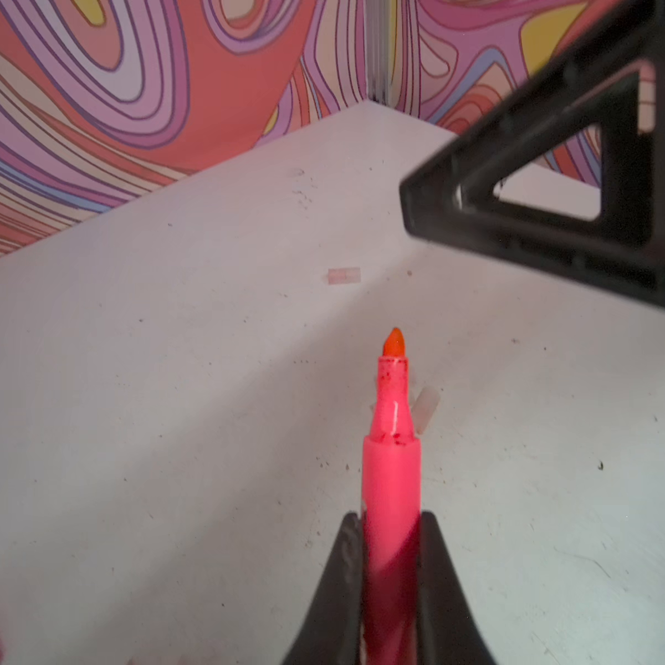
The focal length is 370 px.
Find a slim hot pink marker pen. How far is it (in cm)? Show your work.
Pixel: (378, 449)
Edges: (362, 496), (420, 496)
Span in the image = 420 − 362 = 58 px
True span ≈ 1.3 cm
Distance = focal length × true span / span in the image = 370 × 1.3 / 58 = 8.3 cm
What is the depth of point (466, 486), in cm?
27.1
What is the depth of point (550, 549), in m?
0.24
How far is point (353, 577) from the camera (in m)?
0.07
